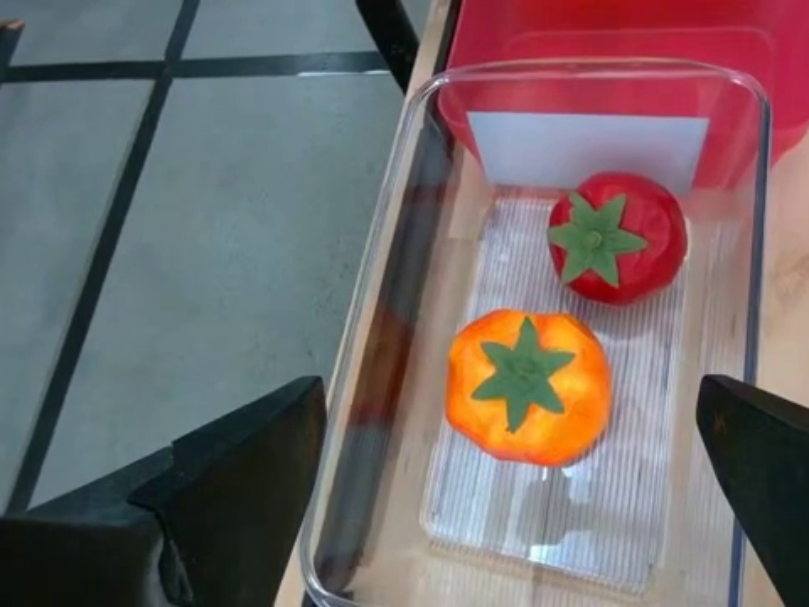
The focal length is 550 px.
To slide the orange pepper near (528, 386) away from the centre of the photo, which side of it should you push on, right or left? left
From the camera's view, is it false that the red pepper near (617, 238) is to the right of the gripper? no
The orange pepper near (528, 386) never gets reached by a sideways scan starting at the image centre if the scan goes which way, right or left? left
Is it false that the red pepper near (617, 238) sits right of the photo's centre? no
